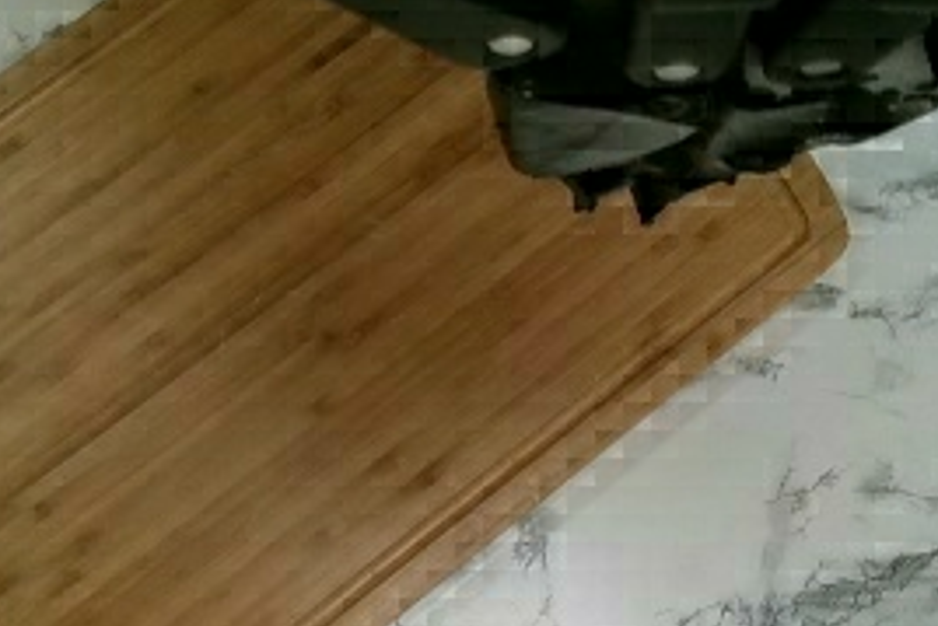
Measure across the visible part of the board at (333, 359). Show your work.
Actual size ≈ 29.3 cm
Endpoints: (67, 30), (482, 544)
Size in the image = √((482 - 67)² + (544 - 30)²) = 661 px
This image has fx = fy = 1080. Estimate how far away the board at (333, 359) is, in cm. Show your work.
Distance from the camera = focal length · actual size / size in the image = 1080 · 29.3 / 661 = 47.9 cm
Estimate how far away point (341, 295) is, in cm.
45.7
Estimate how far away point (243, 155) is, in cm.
46.9
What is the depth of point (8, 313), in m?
0.458
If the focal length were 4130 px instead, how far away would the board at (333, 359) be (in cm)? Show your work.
Distance from the camera = focal length · actual size / size in the image = 4130 · 29.3 / 661 = 183.1 cm
